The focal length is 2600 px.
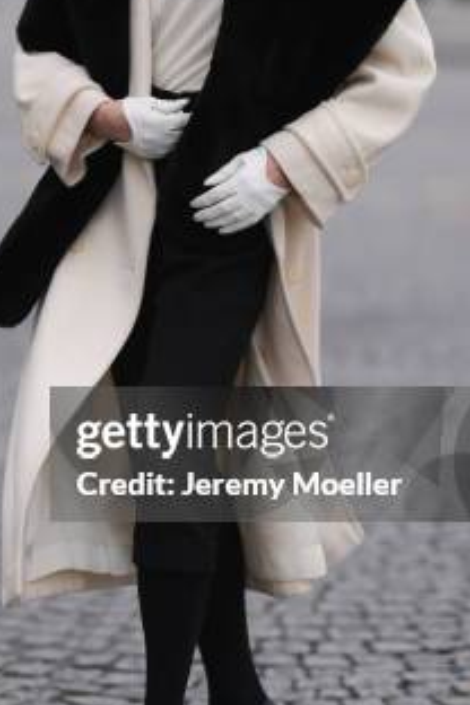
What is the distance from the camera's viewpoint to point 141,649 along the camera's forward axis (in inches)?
207

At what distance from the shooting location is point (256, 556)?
419 cm

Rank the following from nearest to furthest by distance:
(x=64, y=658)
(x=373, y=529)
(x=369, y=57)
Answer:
(x=369, y=57), (x=64, y=658), (x=373, y=529)

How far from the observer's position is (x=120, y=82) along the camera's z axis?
13.2ft

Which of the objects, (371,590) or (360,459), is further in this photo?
(371,590)

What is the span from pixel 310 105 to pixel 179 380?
0.47 m

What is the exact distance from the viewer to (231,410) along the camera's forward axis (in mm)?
4125

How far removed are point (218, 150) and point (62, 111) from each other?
0.25 m

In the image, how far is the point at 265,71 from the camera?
397cm

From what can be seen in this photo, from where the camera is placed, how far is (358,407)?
597 centimetres

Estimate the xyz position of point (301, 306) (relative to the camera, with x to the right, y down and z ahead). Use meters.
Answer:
(0.11, -0.07, 4.10)

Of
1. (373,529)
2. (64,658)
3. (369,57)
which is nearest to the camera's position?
(369,57)

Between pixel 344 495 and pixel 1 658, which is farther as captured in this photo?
pixel 1 658

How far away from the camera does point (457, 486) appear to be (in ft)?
22.6

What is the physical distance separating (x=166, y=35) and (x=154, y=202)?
260 millimetres

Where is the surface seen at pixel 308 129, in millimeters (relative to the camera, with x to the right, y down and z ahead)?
(112, -339, 3954)

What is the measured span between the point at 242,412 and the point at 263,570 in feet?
0.87

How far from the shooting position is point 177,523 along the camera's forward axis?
396 centimetres

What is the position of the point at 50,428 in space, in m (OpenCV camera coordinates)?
(-0.28, 0.12, 4.00)

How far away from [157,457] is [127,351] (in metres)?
0.19

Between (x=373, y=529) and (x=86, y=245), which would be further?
(x=373, y=529)

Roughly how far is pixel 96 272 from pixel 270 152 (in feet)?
1.11

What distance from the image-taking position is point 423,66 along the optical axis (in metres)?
4.04
